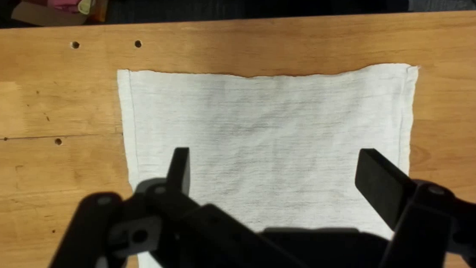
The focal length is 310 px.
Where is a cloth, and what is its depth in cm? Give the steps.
Pixel: (274, 131)
Edge pixels: (126, 156), (409, 150)
Apparent size = sqrt((409 - 126)^2 + (156 - 150)^2) = 283 px
Physical size: about 39.7 cm
Depth = focal length * physical size / apparent size = 310 * 39.7 / 283 = 43.5 cm
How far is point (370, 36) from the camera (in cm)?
41.2
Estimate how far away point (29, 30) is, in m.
0.398
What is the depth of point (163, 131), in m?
0.427
